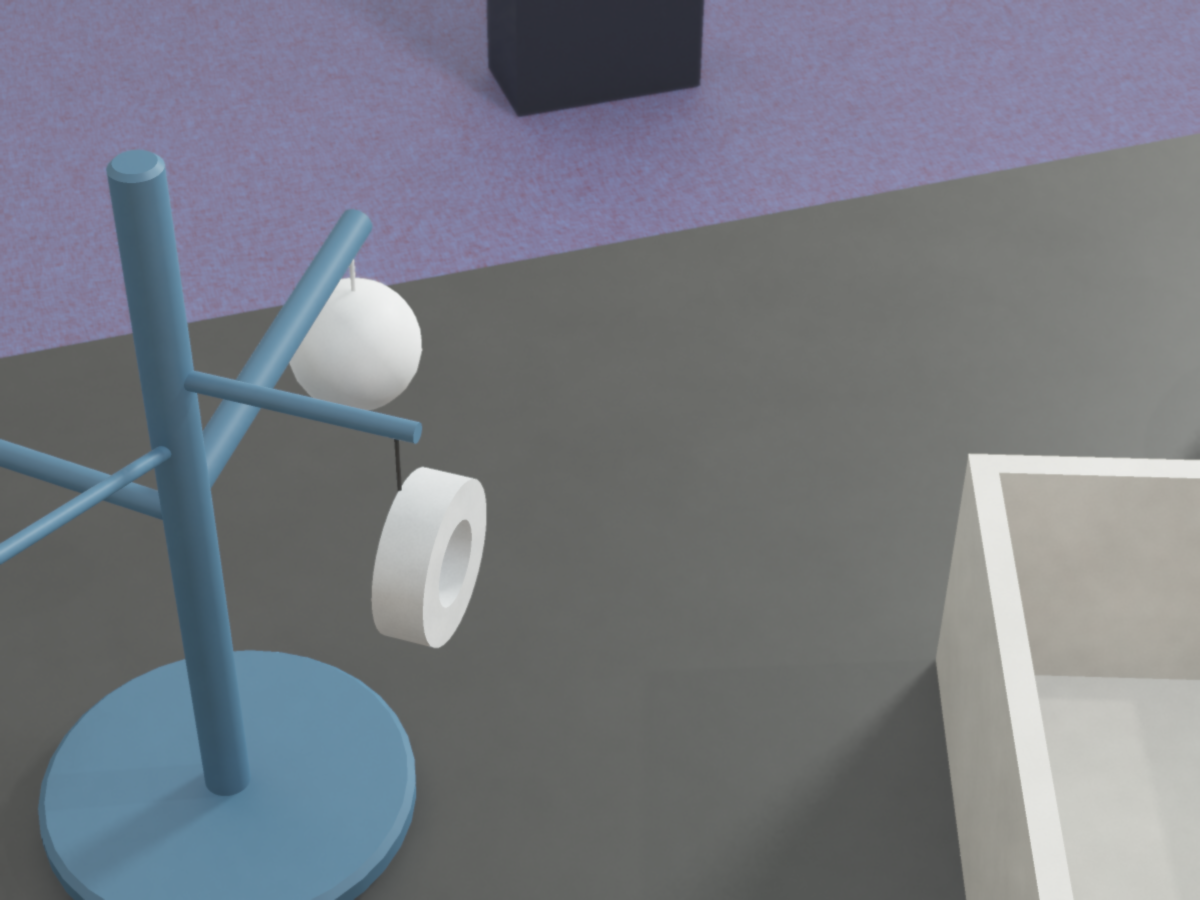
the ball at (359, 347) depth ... 877 millimetres
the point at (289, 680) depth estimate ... 919 millimetres
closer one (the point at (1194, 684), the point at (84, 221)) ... the point at (1194, 684)
